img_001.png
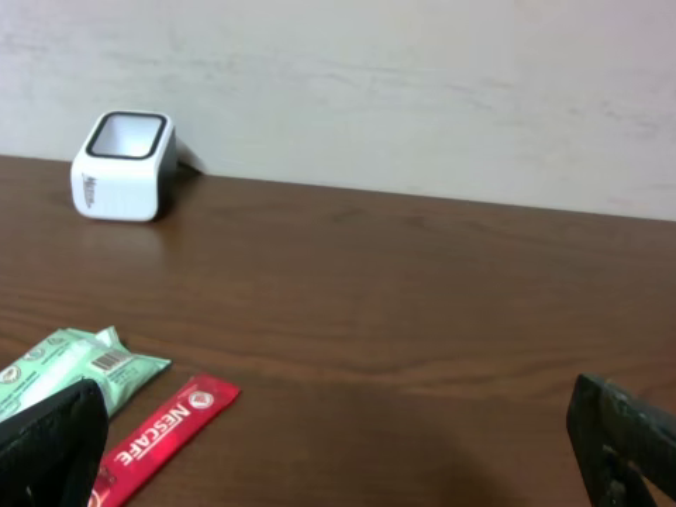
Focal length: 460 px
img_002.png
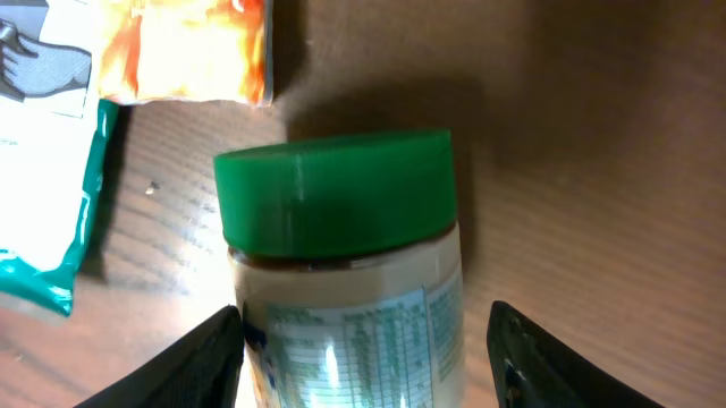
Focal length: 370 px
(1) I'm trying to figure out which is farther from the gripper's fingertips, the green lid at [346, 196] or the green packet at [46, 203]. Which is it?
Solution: The green packet
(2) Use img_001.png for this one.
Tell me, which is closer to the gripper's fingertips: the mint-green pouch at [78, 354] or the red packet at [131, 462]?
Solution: The red packet
